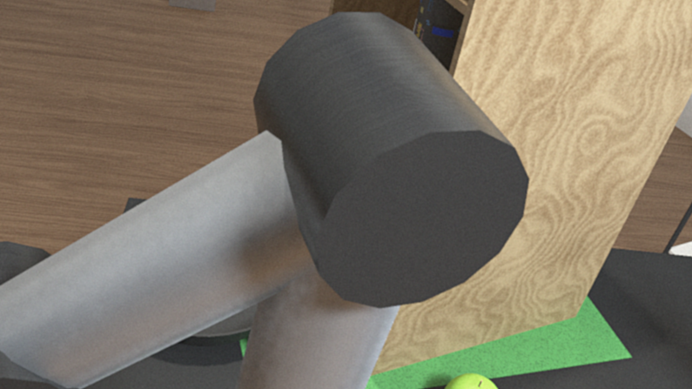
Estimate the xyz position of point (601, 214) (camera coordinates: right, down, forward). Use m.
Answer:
(0.293, 0.023, 0.805)

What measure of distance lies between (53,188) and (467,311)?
1.88 metres

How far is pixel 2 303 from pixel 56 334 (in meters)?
0.04

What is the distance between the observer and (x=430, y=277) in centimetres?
30.9

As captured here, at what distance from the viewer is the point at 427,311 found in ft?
2.54

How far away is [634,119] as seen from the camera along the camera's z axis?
0.72 metres

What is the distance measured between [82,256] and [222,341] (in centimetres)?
46.3

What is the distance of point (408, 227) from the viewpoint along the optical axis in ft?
0.93

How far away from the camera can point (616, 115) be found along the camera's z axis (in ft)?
2.30

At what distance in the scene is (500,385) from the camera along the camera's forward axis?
0.83m

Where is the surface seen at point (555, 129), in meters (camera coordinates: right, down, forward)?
(0.201, -0.063, 0.673)

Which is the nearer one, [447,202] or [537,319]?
[447,202]

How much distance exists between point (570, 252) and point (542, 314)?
0.354 feet

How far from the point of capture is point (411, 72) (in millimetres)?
292

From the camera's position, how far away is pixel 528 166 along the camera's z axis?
0.69 metres

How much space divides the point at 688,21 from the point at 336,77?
50.3 cm

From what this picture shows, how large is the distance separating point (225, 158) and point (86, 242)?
0.293 ft

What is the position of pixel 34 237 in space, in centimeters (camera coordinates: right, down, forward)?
(-94.3, 12.9, 212.8)

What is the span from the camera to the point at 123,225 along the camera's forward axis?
344 millimetres
